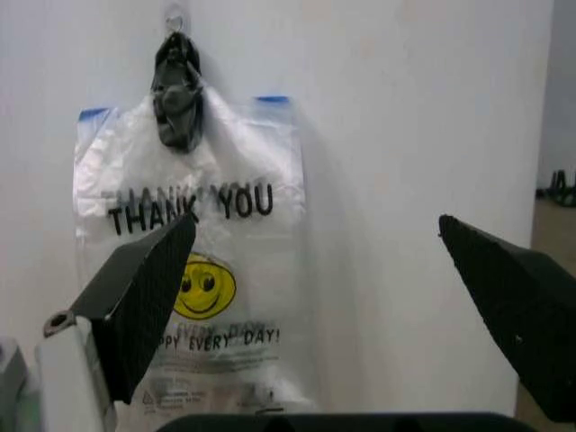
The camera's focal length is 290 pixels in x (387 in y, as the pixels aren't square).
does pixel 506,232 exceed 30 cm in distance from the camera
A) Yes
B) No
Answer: A
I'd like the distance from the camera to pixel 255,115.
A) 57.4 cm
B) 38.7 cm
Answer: B
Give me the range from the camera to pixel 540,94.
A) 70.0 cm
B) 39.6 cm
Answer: B
